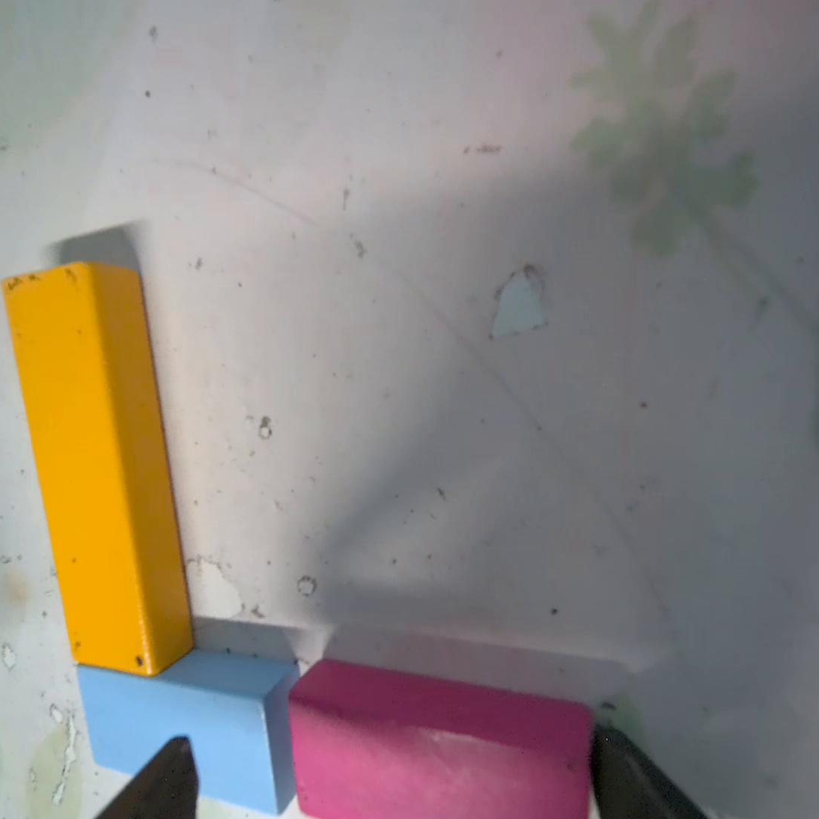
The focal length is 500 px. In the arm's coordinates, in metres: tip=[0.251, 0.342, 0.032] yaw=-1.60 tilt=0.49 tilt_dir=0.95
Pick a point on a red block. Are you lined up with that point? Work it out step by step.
Red block: at (442, 765)
Going straight down, the gripper lands at: (390, 731)
Error right in the picture ≈ 0.010 m
Error up in the picture ≈ -0.004 m
Picture right, in the arm's axes = (cos(yaw), sin(yaw)) = (cos(-1.60), sin(-1.60)) = (-0.029, -1.000)
Picture up, in the arm's axes = (-sin(yaw), cos(yaw)) = (1.000, -0.029)
Move = error right * picture right + error up * picture up = 0.010 * (-0.029, -1.000) + (-0.004) * (1.000, -0.029) = (-0.004, -0.010) m
New position = tip + move = (0.251, 0.342) + (-0.004, -0.010) = (0.247, 0.332) m
Distance to move = sqrt((-0.004)^2 + (-0.010)^2) = 0.011 m
Lined up (within 0.02 m)? 0.011 < 0.02, so yes
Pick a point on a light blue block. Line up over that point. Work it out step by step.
Light blue block: at (217, 700)
Going straight down, the gripper lands at: (390, 731)
Error right in the picture ≈ -0.042 m
Error up in the picture ≈ -0.005 m (measured parallel to the ground, though from here the point appears above the landing spot)
Picture right, in the arm's axes = (cos(yaw), sin(yaw)) = (cos(-1.60), sin(-1.60)) = (-0.029, -1.000)
Picture up, in the arm's axes = (-sin(yaw), cos(yaw)) = (1.000, -0.029)
Move = error right * picture right + error up * picture up = -0.042 * (-0.029, -1.000) + (-0.005) * (1.000, -0.029) = (-0.004, 0.042) m
New position = tip + move = (0.251, 0.342) + (-0.004, 0.042) = (0.247, 0.384) m
Distance to move = sqrt((-0.004)^2 + 0.042^2) = 0.042 m
Lined up before moving (within 0.02 m)? 0.042 >= 0.02, so no
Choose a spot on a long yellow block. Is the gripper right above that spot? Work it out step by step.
Long yellow block: at (72, 307)
Going straight down, the gripper lands at: (390, 731)
Error right in the picture ≈ -0.073 m
Error up in the picture ≈ 0.077 m
Picture right, in the arm's axes = (cos(yaw), sin(yaw)) = (cos(-1.60), sin(-1.60)) = (-0.029, -1.000)
Picture up, in the arm's axes = (-sin(yaw), cos(yaw)) = (1.000, -0.029)
Move = error right * picture right + error up * picture up = -0.073 * (-0.029, -1.000) + 0.077 * (1.000, -0.029) = (0.079, 0.071) m
New position = tip + move = (0.251, 0.342) + (0.079, 0.071) = (0.330, 0.413) m
Distance to move = sqrt(0.079^2 + 0.071^2) = 0.106 m
Lined up (within 0.02 m)? 0.106 >= 0.02, so no
